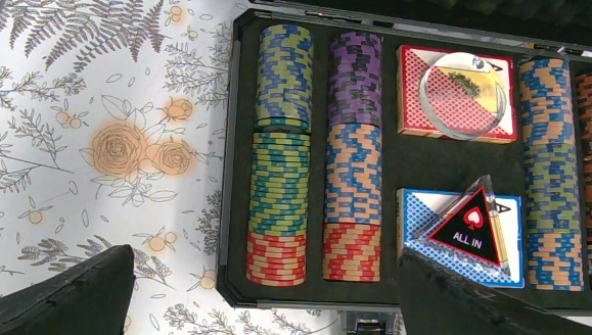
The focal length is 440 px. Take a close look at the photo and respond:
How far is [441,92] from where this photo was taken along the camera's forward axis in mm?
325

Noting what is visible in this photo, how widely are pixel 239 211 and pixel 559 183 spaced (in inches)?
9.09

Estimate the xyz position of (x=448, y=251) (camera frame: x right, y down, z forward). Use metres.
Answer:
(0.102, 0.057, 0.300)

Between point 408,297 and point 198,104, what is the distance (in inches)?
10.22

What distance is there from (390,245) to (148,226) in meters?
0.176

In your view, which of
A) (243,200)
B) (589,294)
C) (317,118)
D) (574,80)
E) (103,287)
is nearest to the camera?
(103,287)

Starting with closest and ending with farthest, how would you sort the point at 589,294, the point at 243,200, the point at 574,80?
the point at 243,200, the point at 589,294, the point at 574,80

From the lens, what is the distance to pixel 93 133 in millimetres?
327

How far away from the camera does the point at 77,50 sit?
13.29 inches

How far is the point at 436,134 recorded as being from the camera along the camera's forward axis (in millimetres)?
325

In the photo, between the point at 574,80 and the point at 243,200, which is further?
the point at 574,80

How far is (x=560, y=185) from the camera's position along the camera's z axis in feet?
1.070

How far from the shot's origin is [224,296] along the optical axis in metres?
0.274

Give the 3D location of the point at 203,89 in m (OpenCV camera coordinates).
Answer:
(-0.074, -0.062, 0.354)

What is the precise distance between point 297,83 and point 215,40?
0.346ft

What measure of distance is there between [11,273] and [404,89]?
0.309 m

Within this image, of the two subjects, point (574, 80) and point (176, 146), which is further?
point (574, 80)

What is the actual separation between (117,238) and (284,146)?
0.143m

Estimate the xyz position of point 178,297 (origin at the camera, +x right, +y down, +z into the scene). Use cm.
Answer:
(-8.7, 9.7, 31.5)

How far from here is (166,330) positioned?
30.8 cm

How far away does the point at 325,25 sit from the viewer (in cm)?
32.8

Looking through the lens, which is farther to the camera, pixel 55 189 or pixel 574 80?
pixel 574 80

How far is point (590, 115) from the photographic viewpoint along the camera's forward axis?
357 mm
